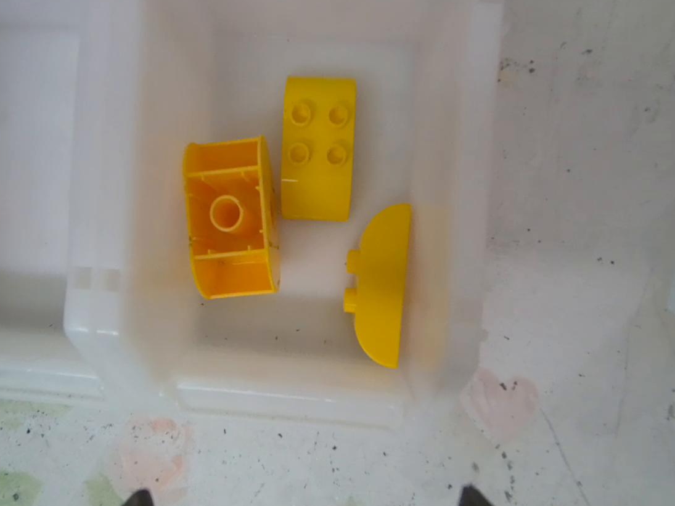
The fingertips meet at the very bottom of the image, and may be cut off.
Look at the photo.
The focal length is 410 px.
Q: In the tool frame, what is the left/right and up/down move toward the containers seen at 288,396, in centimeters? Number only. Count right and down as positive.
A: [-0.9, 3.2]
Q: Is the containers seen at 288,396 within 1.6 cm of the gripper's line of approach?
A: no
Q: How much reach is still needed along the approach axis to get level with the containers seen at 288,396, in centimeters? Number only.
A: 6.8
